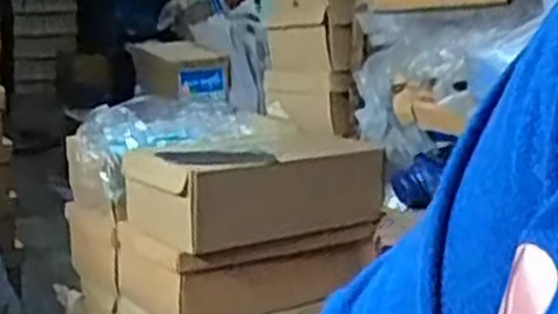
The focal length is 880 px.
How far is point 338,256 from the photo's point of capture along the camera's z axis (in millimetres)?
1190

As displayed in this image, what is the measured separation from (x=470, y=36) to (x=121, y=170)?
1.603 ft

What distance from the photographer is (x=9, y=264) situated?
182.5cm

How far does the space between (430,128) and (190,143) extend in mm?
328

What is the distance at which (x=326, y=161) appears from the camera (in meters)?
1.138

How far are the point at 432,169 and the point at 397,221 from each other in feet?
0.275

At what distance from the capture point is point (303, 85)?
1.326 metres

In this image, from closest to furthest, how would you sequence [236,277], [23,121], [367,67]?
[236,277] < [367,67] < [23,121]

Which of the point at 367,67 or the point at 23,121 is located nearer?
the point at 367,67

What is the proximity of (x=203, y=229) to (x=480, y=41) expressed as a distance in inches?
15.42

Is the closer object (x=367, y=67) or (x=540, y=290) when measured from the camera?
(x=540, y=290)

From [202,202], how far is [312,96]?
0.366 meters

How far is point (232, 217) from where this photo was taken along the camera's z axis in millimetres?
1058

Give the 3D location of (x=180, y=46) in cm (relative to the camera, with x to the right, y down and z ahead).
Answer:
(-27.6, -30.9, 244.1)

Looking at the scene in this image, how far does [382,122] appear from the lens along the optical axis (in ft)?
4.090

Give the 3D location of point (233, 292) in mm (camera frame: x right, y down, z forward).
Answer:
(-56, 168, 1093)

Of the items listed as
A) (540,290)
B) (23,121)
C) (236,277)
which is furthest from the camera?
(23,121)

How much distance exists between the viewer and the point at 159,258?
1.072 m

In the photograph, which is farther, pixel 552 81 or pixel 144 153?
pixel 144 153

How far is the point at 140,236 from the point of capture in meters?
1.090

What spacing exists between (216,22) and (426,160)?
4.846ft

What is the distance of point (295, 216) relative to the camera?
1.117m

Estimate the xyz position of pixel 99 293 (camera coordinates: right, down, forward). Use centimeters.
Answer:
(-25.8, 19.6, 125.8)
